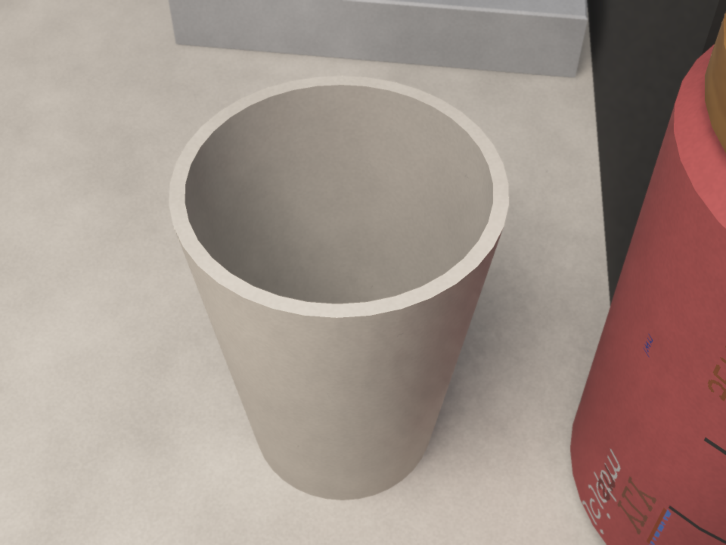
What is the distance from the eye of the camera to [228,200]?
212mm

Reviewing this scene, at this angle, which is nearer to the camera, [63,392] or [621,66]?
[63,392]

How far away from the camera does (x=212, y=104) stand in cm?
33.7

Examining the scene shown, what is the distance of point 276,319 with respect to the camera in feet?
0.569

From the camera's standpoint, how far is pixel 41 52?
35.5 centimetres

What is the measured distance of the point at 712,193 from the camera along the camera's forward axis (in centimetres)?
15.3

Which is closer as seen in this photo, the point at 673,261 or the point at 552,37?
the point at 673,261

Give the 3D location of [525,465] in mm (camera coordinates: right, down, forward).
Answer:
(41, 48, 248)

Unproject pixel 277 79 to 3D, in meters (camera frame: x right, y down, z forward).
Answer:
(-0.030, -0.068, 0.345)

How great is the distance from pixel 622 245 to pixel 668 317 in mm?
100

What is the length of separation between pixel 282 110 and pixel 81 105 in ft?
0.492

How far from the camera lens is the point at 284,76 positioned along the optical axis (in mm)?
346

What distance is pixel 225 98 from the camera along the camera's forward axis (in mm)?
339

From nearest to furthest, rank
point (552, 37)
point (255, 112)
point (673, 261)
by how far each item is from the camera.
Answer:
point (673, 261) → point (255, 112) → point (552, 37)

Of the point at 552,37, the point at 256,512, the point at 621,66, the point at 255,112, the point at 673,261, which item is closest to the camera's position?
the point at 673,261

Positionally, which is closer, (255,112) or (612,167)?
(255,112)

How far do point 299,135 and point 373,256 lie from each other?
0.040m

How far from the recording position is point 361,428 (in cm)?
20.8

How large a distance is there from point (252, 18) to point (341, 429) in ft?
0.612

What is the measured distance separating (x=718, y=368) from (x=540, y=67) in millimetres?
199

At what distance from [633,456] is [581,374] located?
2.57 inches

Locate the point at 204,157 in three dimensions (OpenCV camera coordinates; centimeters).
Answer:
(-3.2, -2.3, 19.9)

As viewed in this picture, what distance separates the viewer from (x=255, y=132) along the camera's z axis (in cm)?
21.0
